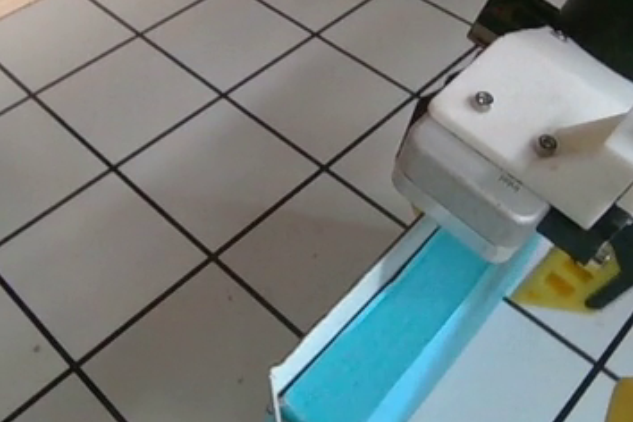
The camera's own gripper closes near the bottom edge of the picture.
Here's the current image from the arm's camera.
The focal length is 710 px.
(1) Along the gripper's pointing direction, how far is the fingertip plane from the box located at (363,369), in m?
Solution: ~0.115m
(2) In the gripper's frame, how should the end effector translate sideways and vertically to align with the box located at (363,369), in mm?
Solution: right by 28mm, down by 101mm
